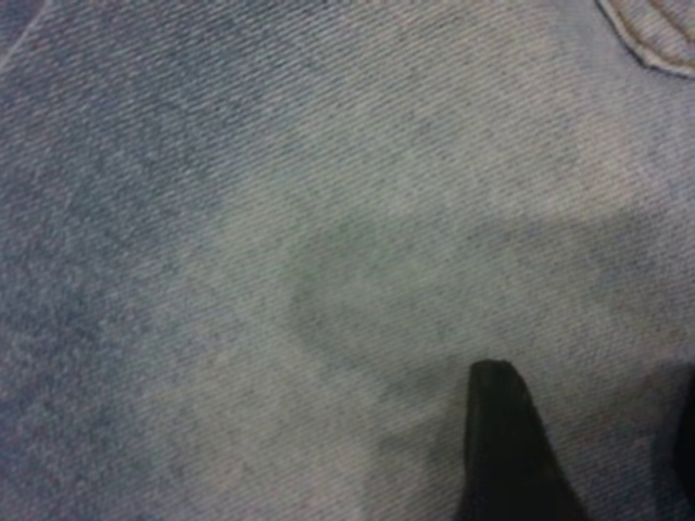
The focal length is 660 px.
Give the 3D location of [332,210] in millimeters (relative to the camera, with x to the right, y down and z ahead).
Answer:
(-4, -11, 130)

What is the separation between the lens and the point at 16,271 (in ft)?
0.41

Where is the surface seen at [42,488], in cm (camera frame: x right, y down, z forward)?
(-5.7, 4.1, 12.3)

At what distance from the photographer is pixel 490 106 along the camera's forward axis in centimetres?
13.0

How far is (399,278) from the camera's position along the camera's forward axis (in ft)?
0.43

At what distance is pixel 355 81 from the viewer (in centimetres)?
12.9

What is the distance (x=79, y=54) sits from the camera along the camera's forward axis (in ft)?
0.42

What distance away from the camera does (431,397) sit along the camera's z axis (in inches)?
5.14

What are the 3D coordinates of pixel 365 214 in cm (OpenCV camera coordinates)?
(0.2, -1.0, 13.0)

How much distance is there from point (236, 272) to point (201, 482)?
0.04 meters

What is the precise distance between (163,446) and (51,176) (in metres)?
0.06

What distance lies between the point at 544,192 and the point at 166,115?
75mm

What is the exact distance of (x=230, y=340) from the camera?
0.13 meters

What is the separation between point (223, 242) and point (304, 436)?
41mm

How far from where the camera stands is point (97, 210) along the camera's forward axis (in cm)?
12.8

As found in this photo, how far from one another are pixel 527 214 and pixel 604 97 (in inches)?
1.07

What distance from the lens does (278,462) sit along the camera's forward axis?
0.417ft

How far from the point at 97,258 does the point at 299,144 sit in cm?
4.4
